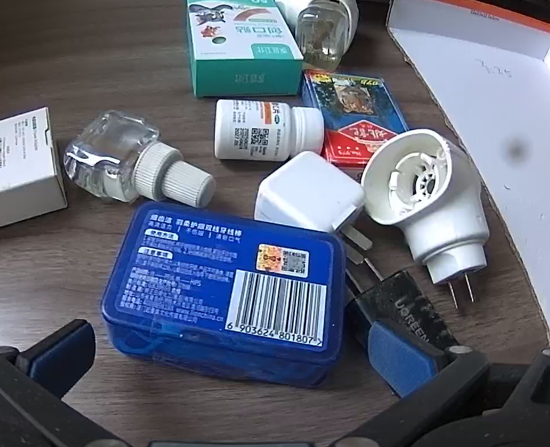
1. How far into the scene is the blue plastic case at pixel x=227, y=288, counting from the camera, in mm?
153 millimetres
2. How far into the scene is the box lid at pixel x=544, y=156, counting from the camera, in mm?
294 millimetres
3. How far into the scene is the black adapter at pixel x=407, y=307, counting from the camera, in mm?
176 millimetres
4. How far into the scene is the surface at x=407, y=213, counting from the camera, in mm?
194 millimetres
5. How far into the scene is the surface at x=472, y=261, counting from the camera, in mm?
186 millimetres
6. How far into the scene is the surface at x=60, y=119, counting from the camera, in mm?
243 millimetres
